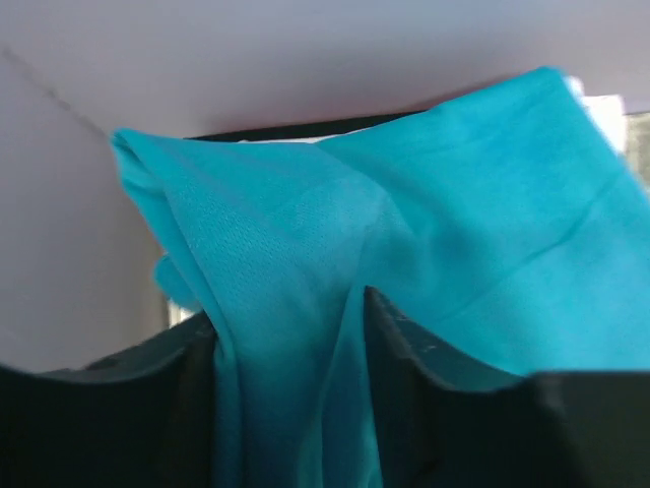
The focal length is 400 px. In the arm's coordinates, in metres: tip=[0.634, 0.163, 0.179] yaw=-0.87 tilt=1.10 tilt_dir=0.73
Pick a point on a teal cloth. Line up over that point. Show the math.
Teal cloth: pixel (489, 208)
Going straight down, the gripper lands at: (307, 293)
Gap right in the image: about 0.086 m
Gap up in the image: about 0.048 m
Image right, in the arm's axes = (cos(yaw), sin(yaw)) = (cos(-0.87), sin(-0.87)) = (0.645, -0.764)
Image up, in the arm's axes = (-sin(yaw), cos(yaw)) = (0.764, 0.645)
Move = gap right * image right + gap up * image up = 0.086 * (0.645, -0.764) + 0.048 * (0.764, 0.645) = (0.092, -0.035) m
Goal = tip + move = (0.634, 0.163) + (0.092, -0.035) = (0.726, 0.128) m
Length of the move = sqrt(0.092^2 + (-0.035)^2) = 0.098 m
Lined up to begin with (within 0.02 m)? 0.098 >= 0.02, so no
